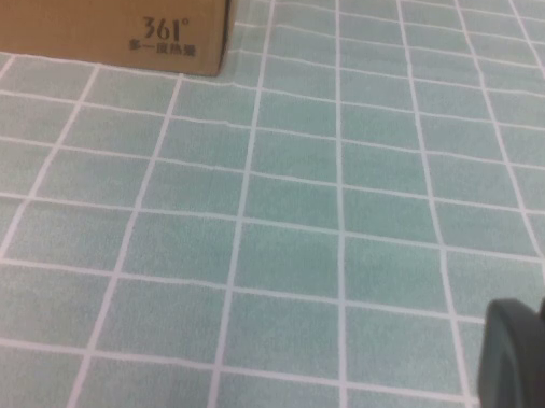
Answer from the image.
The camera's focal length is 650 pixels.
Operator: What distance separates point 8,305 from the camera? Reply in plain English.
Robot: As far as I can tell, point 8,305 is 0.256 metres from the camera.
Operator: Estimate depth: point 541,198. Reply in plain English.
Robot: Point 541,198 appears at a camera distance of 0.342 metres.
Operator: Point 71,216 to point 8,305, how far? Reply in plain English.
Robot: The real-world distance between point 71,216 and point 8,305 is approximately 0.053 metres.
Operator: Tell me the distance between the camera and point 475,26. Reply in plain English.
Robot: In camera coordinates, point 475,26 has a depth of 0.483 metres.
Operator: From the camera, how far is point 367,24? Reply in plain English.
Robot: As far as I can tell, point 367,24 is 0.466 metres from the camera.
